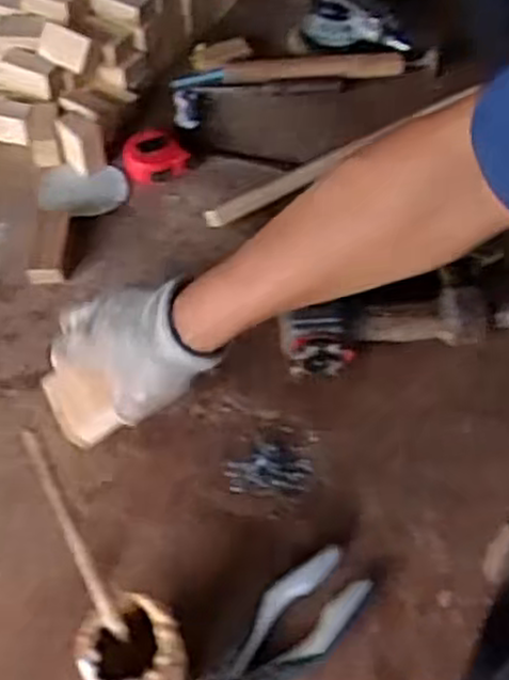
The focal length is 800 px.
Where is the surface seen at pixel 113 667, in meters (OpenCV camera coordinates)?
(-0.094, 0.218, 0.569)

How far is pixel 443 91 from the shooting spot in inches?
37.42

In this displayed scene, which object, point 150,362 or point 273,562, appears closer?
point 150,362

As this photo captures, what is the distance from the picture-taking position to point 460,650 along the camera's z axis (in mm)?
629

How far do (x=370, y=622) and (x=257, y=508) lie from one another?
0.416 feet

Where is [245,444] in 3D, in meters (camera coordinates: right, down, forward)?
(-0.007, 0.091, 0.728)

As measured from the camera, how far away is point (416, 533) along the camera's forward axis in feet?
2.223

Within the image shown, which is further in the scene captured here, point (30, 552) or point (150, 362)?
point (30, 552)

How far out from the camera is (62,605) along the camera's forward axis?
2.113ft

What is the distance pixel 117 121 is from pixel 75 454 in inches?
15.31

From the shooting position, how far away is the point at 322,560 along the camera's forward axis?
0.649m

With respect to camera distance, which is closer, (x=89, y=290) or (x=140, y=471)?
(x=140, y=471)

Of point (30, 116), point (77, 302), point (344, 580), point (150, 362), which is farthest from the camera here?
point (30, 116)

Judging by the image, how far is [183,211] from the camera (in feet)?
2.843

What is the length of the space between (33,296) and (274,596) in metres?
0.376

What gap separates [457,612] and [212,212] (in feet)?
1.436

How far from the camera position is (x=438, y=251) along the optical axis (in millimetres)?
508

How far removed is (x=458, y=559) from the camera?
66.6 cm

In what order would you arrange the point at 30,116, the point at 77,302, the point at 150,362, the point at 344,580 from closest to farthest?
1. the point at 150,362
2. the point at 344,580
3. the point at 77,302
4. the point at 30,116

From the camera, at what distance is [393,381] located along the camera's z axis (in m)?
0.751

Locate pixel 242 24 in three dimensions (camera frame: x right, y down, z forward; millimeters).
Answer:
(-15, -398, 976)

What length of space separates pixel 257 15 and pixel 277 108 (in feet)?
0.471

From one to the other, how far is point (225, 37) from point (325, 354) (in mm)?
466
